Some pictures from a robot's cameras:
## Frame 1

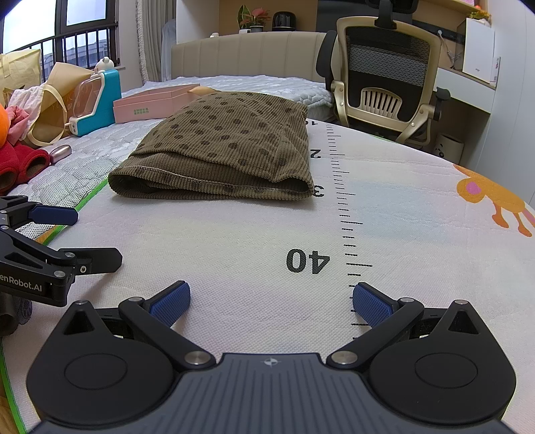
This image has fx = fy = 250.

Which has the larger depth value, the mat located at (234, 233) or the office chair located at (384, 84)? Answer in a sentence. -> Given the mat located at (234, 233) and the office chair located at (384, 84), the farther one from the lens is the office chair.
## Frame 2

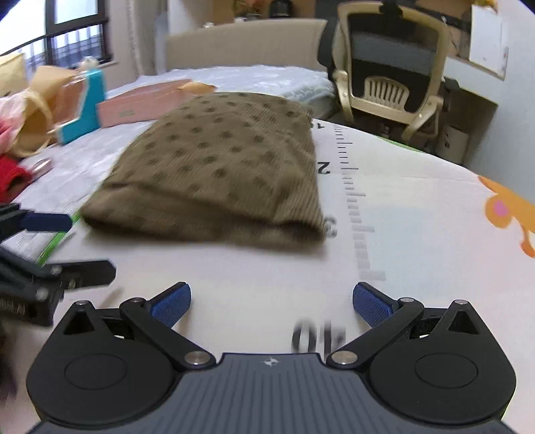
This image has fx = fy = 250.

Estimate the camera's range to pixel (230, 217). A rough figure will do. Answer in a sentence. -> Relative to the camera, pixel (230, 217) sits at a depth of 19 cm.
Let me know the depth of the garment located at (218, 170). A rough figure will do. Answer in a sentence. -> The garment located at (218, 170) lies at roughly 19 cm from the camera.
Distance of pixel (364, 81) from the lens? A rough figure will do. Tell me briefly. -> The image puts pixel (364, 81) at a depth of 90 cm.
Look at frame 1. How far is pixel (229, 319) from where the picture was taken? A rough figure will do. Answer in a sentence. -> From where the picture was taken, pixel (229, 319) is about 14 cm away.
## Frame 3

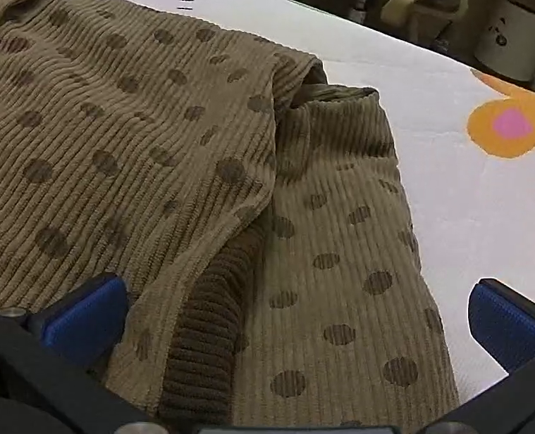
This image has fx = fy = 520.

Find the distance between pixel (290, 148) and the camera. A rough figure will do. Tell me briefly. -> Pixel (290, 148) lies at roughly 21 cm from the camera.
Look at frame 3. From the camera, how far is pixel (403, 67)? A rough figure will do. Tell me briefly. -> The distance from the camera to pixel (403, 67) is 32 cm.
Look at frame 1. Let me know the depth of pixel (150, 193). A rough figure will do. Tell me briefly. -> The z-distance from the camera to pixel (150, 193) is 24 cm.
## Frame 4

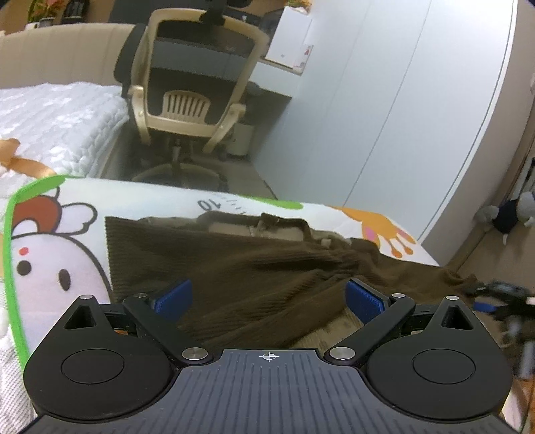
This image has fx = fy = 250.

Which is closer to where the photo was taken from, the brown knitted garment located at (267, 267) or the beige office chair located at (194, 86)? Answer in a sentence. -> Between the brown knitted garment located at (267, 267) and the beige office chair located at (194, 86), the one closer to the camera is the brown knitted garment.
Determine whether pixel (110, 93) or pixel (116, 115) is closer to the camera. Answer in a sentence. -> Measured from the camera, the closer of pixel (110, 93) and pixel (116, 115) is pixel (116, 115).
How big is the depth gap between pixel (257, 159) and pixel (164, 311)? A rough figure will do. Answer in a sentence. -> The distance from the camera to pixel (257, 159) exceeds that to pixel (164, 311) by 173 cm.
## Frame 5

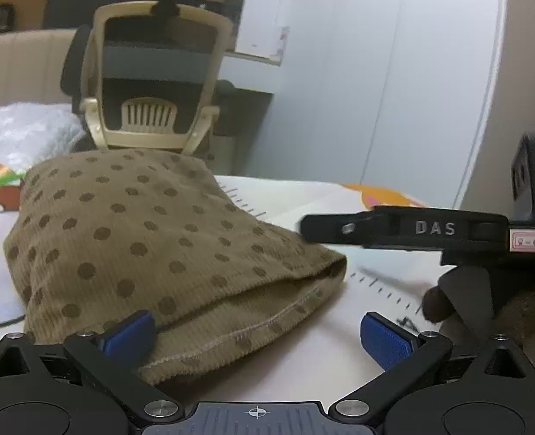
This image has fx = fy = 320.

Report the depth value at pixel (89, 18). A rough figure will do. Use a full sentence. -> The distance from the camera to pixel (89, 18) comes out to 126 cm.
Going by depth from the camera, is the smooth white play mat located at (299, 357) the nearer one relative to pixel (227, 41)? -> Yes.
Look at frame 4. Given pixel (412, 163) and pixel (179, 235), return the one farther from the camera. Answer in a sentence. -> Of the pair pixel (412, 163) and pixel (179, 235), the one farther out is pixel (412, 163).
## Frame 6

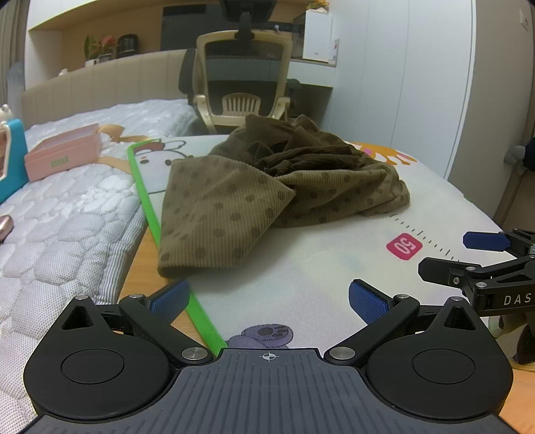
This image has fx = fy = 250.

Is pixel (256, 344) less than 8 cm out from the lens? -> No.
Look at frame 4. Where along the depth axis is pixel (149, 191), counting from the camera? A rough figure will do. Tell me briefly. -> The z-distance from the camera to pixel (149, 191) is 28 cm.
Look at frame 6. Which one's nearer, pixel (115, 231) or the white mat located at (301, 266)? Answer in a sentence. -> Of pixel (115, 231) and the white mat located at (301, 266), the shallower in depth is the white mat located at (301, 266).
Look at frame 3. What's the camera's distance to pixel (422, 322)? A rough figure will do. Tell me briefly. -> From the lens, pixel (422, 322) is about 15 cm away.
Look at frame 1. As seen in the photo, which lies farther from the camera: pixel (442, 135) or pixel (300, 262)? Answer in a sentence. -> Between pixel (300, 262) and pixel (442, 135), the one that lies farther from the camera is pixel (442, 135).
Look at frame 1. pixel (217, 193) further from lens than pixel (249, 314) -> Yes.
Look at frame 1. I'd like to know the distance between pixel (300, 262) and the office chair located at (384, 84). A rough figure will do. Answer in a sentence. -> A straight line from pixel (300, 262) to the office chair located at (384, 84) would be 109 cm long.
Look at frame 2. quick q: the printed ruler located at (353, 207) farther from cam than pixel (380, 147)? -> No.
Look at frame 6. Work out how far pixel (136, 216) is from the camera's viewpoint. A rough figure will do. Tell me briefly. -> The scene depth at pixel (136, 216) is 29 cm.
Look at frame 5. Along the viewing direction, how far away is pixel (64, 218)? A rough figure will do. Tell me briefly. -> The scene depth at pixel (64, 218) is 16 cm.
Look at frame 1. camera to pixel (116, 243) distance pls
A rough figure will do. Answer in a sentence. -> Judging by eye, pixel (116, 243) is 19 cm from the camera.
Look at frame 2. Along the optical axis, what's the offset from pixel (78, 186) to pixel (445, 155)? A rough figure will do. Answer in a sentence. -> Behind pixel (78, 186), at a greater camera distance, sits pixel (445, 155), by 116 cm.
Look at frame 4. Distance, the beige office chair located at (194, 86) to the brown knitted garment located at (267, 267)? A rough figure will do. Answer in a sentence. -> Measured in 3D, the distance from the beige office chair located at (194, 86) to the brown knitted garment located at (267, 267) is 91 cm.
